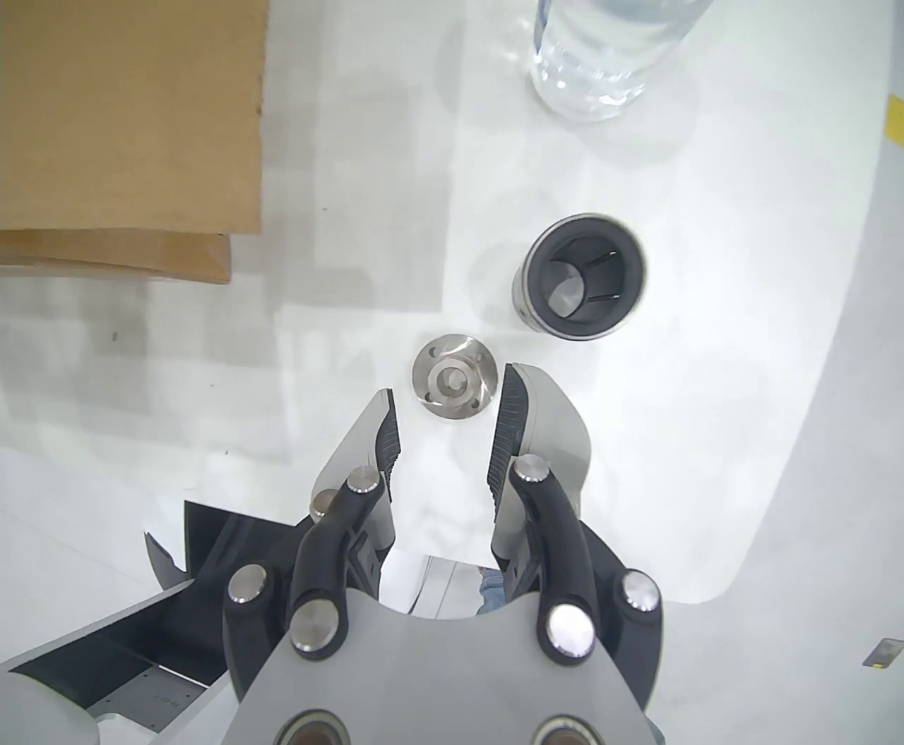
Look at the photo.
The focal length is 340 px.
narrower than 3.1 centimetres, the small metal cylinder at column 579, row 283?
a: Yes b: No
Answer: b: No
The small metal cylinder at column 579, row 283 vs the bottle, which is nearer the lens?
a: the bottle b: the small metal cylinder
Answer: a: the bottle
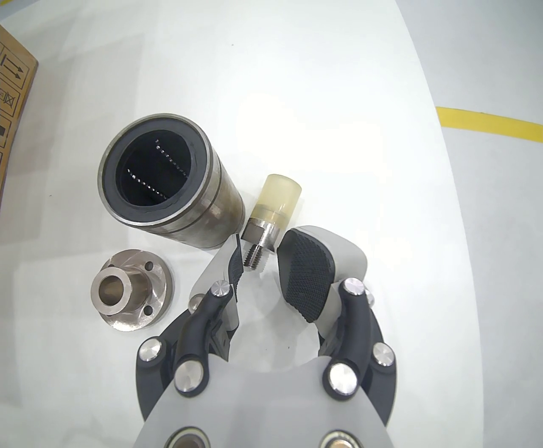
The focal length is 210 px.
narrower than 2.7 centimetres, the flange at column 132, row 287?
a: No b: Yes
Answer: a: No
